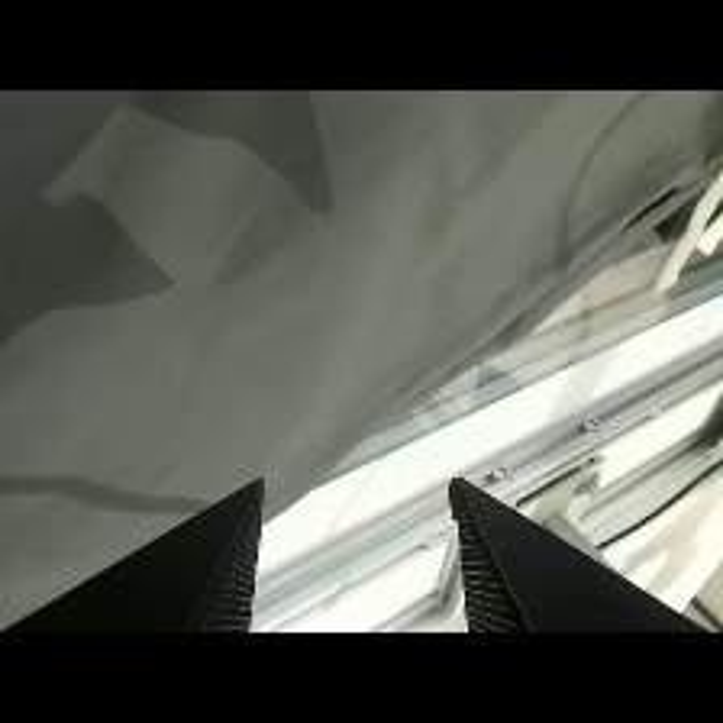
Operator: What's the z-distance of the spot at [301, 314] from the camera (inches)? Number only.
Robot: 9.7
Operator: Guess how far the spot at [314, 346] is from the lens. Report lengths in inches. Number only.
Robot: 10.3
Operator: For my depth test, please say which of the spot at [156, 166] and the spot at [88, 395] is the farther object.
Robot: spot at [88, 395]
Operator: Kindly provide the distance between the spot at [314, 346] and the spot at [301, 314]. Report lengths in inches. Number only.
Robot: 0.7
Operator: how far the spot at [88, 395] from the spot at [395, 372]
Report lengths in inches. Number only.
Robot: 5.0
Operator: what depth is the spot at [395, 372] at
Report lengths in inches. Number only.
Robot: 11.9
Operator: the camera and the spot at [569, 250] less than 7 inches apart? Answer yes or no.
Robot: No.
